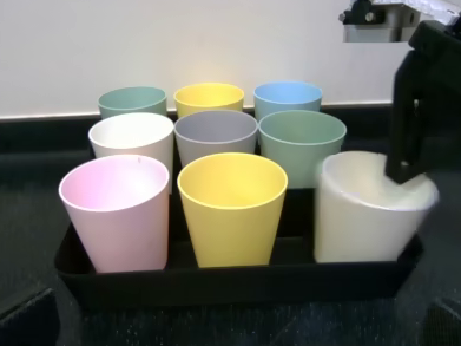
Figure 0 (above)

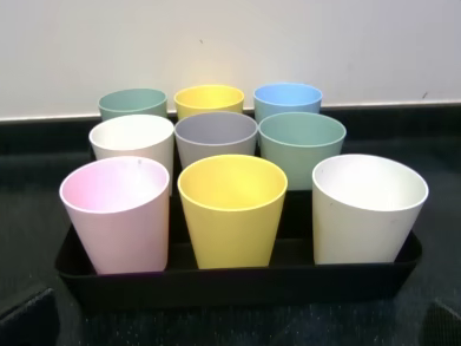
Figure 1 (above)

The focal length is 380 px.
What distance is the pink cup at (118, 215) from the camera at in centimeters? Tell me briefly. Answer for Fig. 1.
Approximately 24.0 cm.
